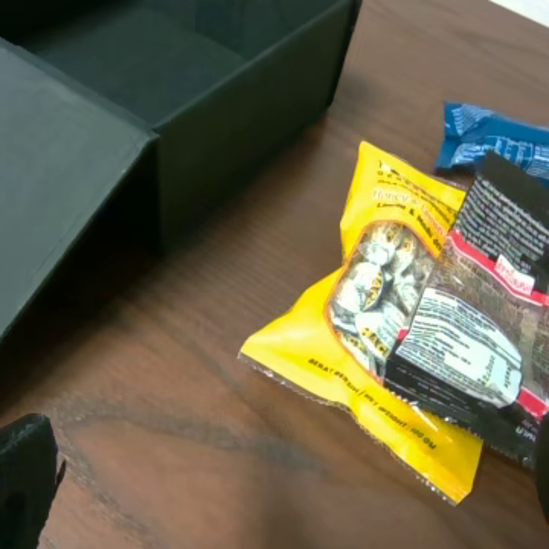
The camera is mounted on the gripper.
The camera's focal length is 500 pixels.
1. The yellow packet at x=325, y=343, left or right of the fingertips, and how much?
Around 1.5 centimeters to the right.
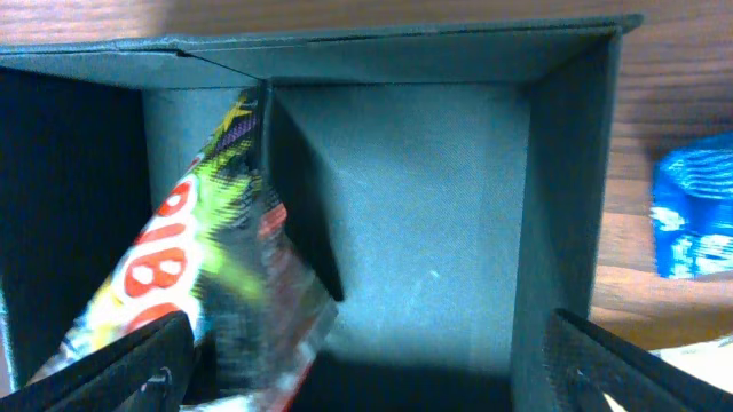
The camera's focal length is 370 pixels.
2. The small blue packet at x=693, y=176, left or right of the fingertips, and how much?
Around 11.9 centimeters to the right.
